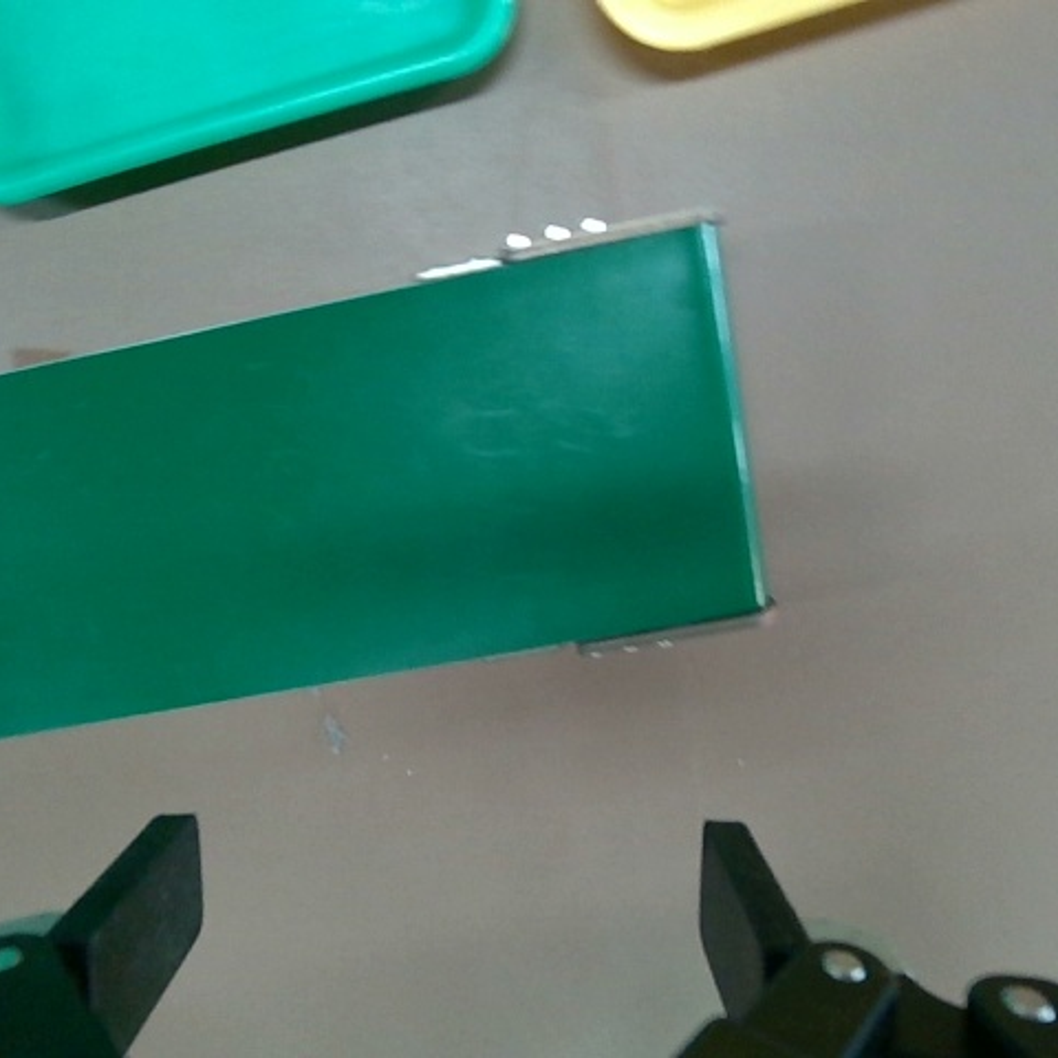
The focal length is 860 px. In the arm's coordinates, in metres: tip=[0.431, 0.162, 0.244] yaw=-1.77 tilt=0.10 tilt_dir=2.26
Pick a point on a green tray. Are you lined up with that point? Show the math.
Green tray: pixel (177, 89)
Spot straight below the gripper: (512, 594)
Error right in the picture ≈ -0.147 m
Error up in the picture ≈ 0.211 m
Picture right, in the arm's axes = (cos(yaw), sin(yaw)) = (cos(-1.77), sin(-1.77)) = (-0.198, -0.980)
Picture up, in the arm's axes = (-sin(yaw), cos(yaw)) = (0.980, -0.198)
Move = error right · picture right + error up · picture up = -0.147 · (-0.198, -0.980) + 0.211 · (0.980, -0.198) = (0.236, 0.102) m
New position = tip + move = (0.431, 0.162) + (0.236, 0.102) = (0.667, 0.264) m
Length of the move = √(0.236² + 0.102²) = 0.257 m
Lined up (within 0.02 m)? 0.257 ≥ 0.02, so no
